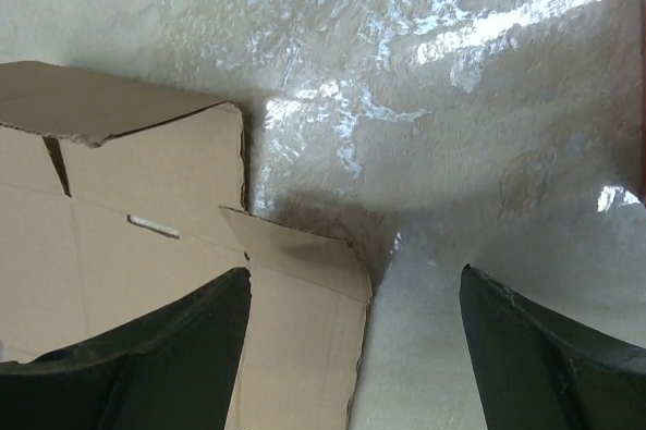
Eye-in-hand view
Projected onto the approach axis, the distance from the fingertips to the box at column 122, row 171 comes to six centimetres.
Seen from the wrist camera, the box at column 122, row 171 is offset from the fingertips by eleven centimetres to the left.
